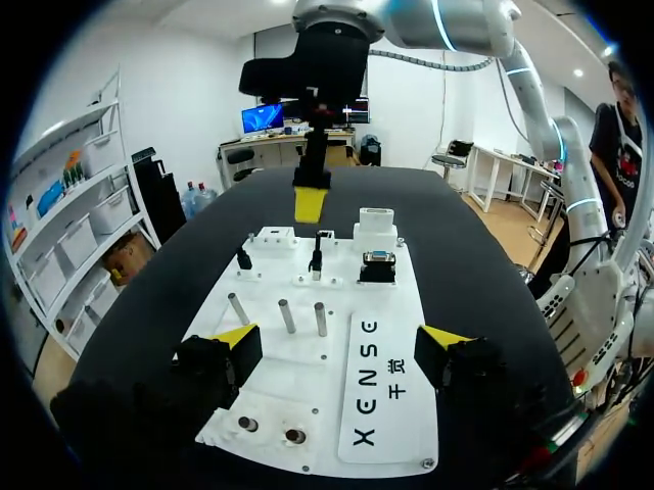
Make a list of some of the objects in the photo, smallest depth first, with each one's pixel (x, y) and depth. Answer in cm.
- white assembly board: [337, 388]; 15.0 cm
- metal peg: [319, 307]; 16.9 cm
- metal peg: [233, 298]; 17.6 cm
- metal peg: [283, 304]; 17.6 cm
- black connector: [244, 261]; 24.9 cm
- white connector block: [376, 231]; 28.3 cm
- water bottle: [187, 200]; 162.5 cm
- water bottle: [204, 197]; 167.8 cm
- black stool: [236, 157]; 192.9 cm
- white desk: [348, 138]; 212.5 cm
- computer monitor: [266, 116]; 247.1 cm

